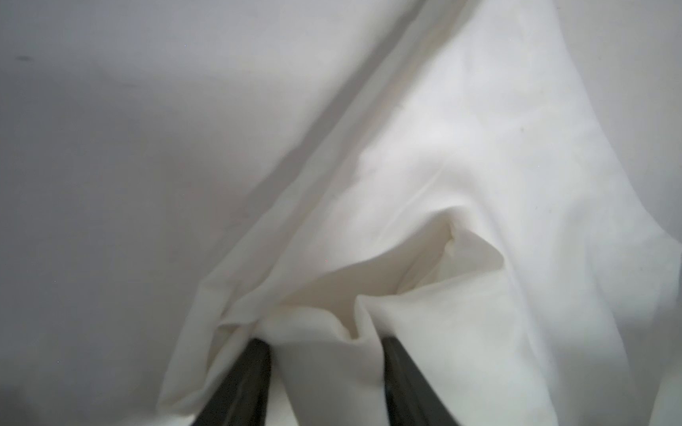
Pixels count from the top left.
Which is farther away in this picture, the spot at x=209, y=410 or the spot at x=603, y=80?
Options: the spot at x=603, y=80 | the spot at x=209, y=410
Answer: the spot at x=603, y=80
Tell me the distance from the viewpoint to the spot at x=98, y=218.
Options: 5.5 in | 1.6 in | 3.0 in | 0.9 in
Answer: 3.0 in
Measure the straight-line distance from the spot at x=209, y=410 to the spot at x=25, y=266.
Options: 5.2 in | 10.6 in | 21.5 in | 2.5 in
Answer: 2.5 in
